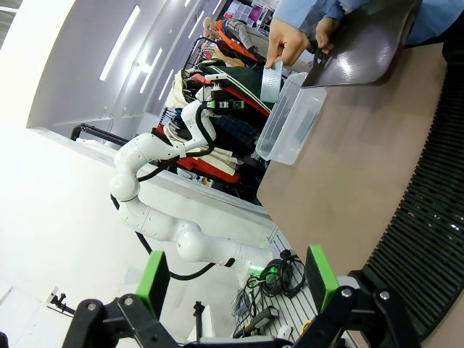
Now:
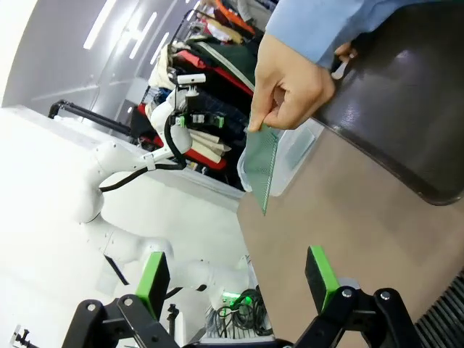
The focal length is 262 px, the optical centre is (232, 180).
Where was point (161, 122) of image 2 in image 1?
[190, 116]
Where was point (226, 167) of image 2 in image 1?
[240, 181]
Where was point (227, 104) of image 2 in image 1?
[238, 119]
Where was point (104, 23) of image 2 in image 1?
[117, 57]
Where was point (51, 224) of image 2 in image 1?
[73, 240]
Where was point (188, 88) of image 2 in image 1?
[213, 85]
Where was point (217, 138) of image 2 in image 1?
[230, 153]
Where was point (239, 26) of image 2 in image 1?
[242, 54]
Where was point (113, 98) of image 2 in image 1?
[125, 132]
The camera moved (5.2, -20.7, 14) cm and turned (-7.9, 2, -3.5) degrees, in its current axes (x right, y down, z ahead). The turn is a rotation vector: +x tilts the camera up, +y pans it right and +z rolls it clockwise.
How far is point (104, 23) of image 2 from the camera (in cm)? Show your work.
Same point in image 1: (117, 57)
Lens distortion: too large to triangulate
Depth by eye: about 262.6 cm
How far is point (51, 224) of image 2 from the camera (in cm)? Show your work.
Same point in image 1: (73, 240)
Lens distortion: too large to triangulate
Depth by eye: about 185.1 cm
